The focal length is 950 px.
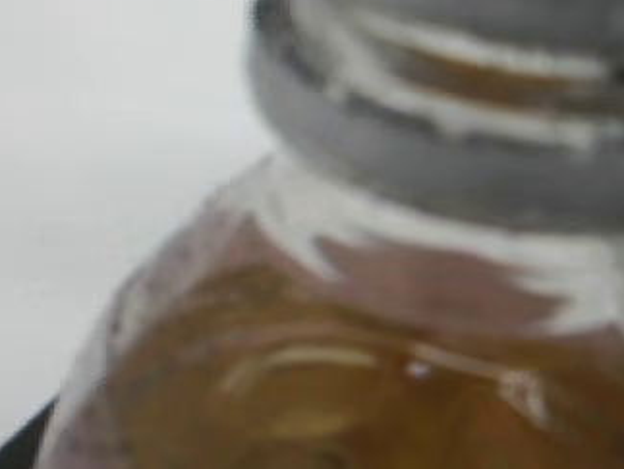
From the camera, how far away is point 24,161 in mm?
454

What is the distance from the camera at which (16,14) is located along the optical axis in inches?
24.15

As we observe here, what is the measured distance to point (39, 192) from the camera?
0.43m

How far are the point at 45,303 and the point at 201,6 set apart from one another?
13.43 inches

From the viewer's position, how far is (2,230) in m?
0.40

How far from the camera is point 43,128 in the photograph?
48.3cm

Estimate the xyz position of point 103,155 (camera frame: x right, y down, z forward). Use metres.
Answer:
(-0.101, -0.039, 0.463)

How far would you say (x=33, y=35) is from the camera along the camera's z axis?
584 millimetres

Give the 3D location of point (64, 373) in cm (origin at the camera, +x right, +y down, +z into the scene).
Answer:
(-8.3, 4.6, 33.2)

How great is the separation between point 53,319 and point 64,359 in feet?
0.08

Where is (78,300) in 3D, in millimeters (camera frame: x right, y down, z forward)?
(-88, 24, 366)

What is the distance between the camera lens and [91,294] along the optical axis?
0.37 m

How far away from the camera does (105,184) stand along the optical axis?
1.441 ft

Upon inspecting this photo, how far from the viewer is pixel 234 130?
0.49m
